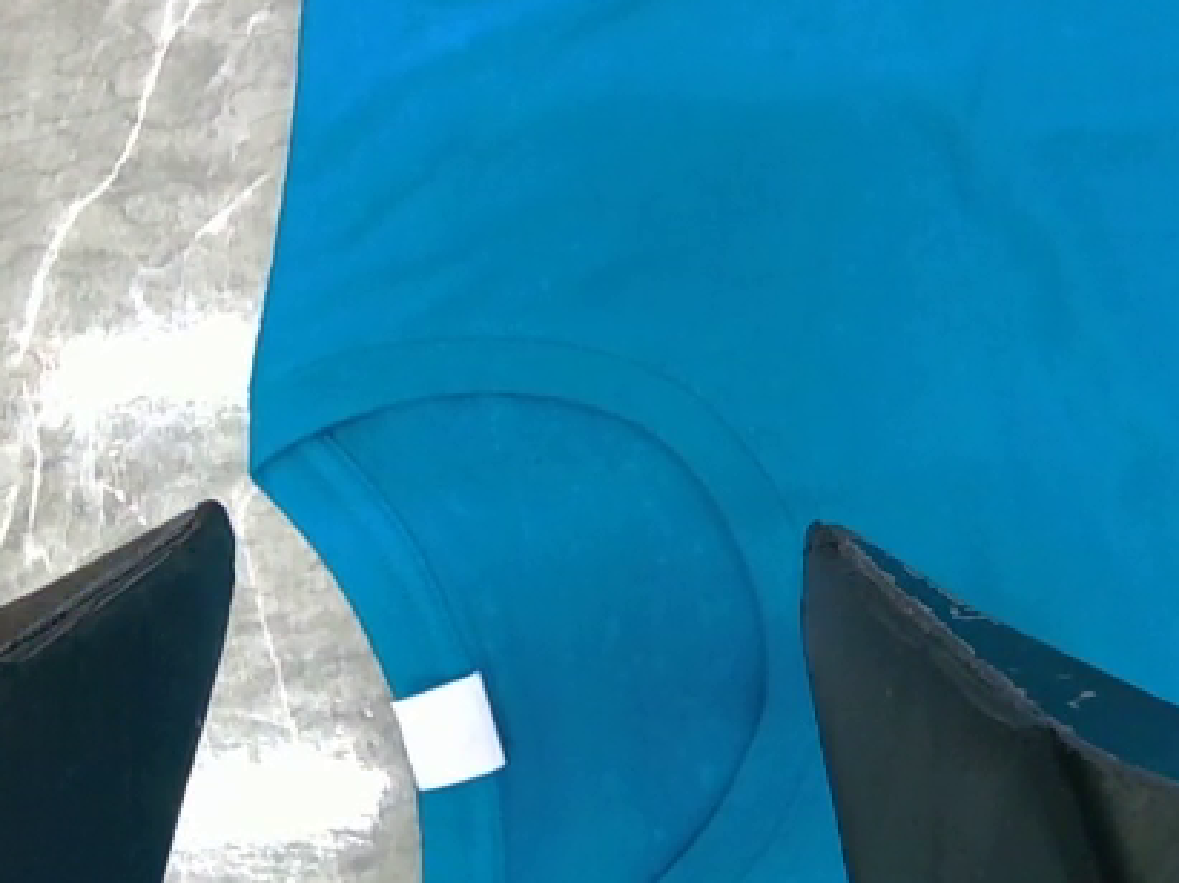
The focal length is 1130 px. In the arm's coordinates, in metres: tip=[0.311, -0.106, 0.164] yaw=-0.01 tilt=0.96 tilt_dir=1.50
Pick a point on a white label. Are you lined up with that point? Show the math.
White label: at (451, 732)
Spot straight below the gripper: (489, 523)
Offset right in the picture ~ -0.008 m
Offset up in the picture ~ -0.053 m
Picture right, in the arm's axes = (cos(yaw), sin(yaw)) = (cos(-0.01), sin(-0.01)) = (1.000, -0.010)
Picture up, in the arm's axes = (-sin(yaw), cos(yaw)) = (0.010, 1.000)
Move = offset right * picture right + offset up * picture up = -0.008 * (1.000, -0.010) + (-0.053) * (0.010, 1.000) = (-0.009, -0.053) m
Target = tip + move = (0.311, -0.106) + (-0.009, -0.053) = (0.302, -0.159) m
Length of the move = sqrt((-0.009)**2 + (-0.053)**2) = 0.054 m
Lined up (within 0.02 m)? 0.054 >= 0.02, so no
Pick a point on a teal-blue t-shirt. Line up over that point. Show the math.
Teal-blue t-shirt: at (922, 133)
Spot straight below the gripper: (489, 523)
Offset right in the picture ~ 0.117 m
Offset up in the picture ~ 0.109 m
Picture right, in the arm's axes = (cos(yaw), sin(yaw)) = (cos(-0.01), sin(-0.01)) = (1.000, -0.010)
Picture up, in the arm's axes = (-sin(yaw), cos(yaw)) = (0.010, 1.000)
Move = offset right * picture right + offset up * picture up = 0.117 * (1.000, -0.010) + 0.109 * (0.010, 1.000) = (0.118, 0.108) m
Target = tip + move = (0.311, -0.106) + (0.118, 0.108) = (0.429, 0.002) m
Length of the move = sqrt(0.118**2 + 0.108**2) = 0.160 m
Already lined up (within 0.02 m)? 0.160 >= 0.02, so no
